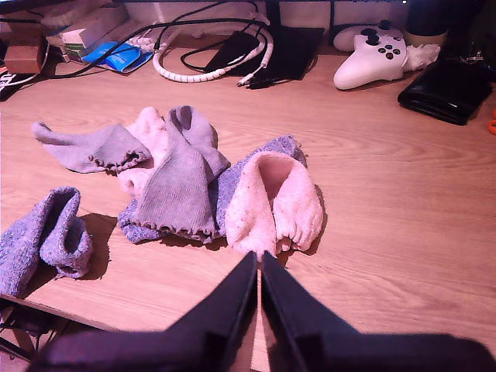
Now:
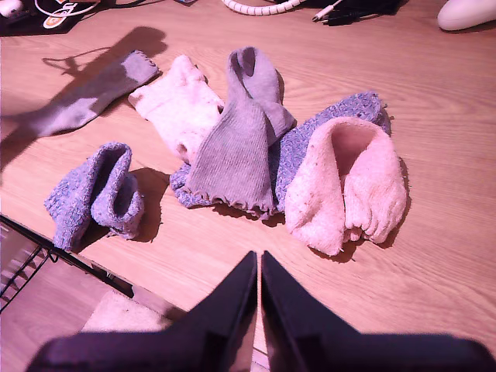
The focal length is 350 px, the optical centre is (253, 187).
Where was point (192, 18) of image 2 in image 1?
[130, 85]
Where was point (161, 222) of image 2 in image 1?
[110, 260]
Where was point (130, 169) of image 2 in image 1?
[78, 213]
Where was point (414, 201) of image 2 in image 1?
[329, 216]
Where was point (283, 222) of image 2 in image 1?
[224, 245]
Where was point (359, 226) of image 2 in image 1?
[288, 236]
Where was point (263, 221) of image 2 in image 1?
[207, 245]
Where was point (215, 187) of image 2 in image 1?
[161, 217]
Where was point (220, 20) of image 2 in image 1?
[157, 87]
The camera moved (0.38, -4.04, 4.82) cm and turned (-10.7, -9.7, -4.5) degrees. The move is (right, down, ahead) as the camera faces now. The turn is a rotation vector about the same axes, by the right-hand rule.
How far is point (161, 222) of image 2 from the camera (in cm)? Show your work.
In image 1: (110, 260)
Lens distortion: small
Without the rotation = (110, 260) rotated by (10.7, 9.7, 4.5) degrees = (175, 183)
Shift in y = 183 - 222 = -39 px
Pixels from centre = 183 - 187 = -4 px
Depth = (focal length · move down - pixels from centre · move ahead) / shift = (350 · (-4.04) - (-4) · 4.82) / (-39) = (-1414 - (-19.28)) / (-39) = -1394.72 / (-39) = 35.8 cm
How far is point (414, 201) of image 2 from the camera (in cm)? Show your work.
In image 1: (329, 216)
Lens distortion: small
Without the rotation = (329, 216) rotated by (10.7, 9.7, 4.5) degrees = (394, 159)
Shift in y = 159 - 201 = -42 px
Pixels from centre = 159 - 187 = -28 px
Depth = (focal length · move down - pixels from centre · move ahead) / shift = (350 · (-4.04) - (-28) · 4.82) / (-42) = (-1414 - (-134.96)) / (-42) = -1279.04 / (-42) = 30.5 cm
